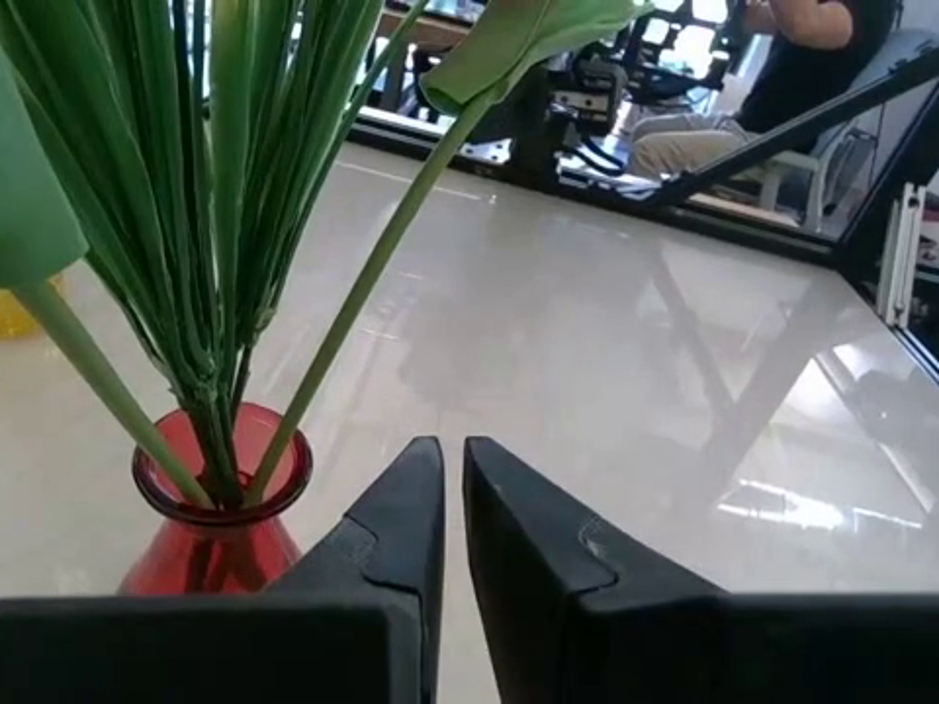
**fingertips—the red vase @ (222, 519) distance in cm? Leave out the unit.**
6.7

